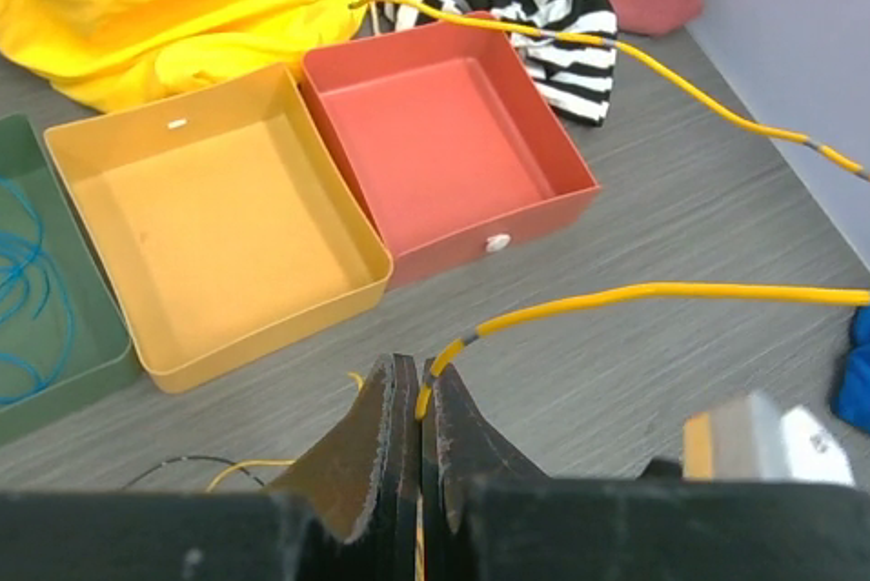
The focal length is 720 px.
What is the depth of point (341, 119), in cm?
62.0
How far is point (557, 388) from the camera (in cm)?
56.3
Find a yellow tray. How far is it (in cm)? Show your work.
Position in the image: (235, 243)
Opposite edges: (173, 98), (281, 345)
Apparent size = sqrt((281 - 173)**2 + (345 - 98)**2) = 270 px
Real size ~ 20.3 cm
Depth = focal length * real size / apparent size = 720 * 20.3 / 270 = 54.1 cm
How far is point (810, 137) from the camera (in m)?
0.721
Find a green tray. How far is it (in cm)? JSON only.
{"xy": [113, 370], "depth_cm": 45.8}
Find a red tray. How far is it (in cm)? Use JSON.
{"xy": [437, 126], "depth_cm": 63.8}
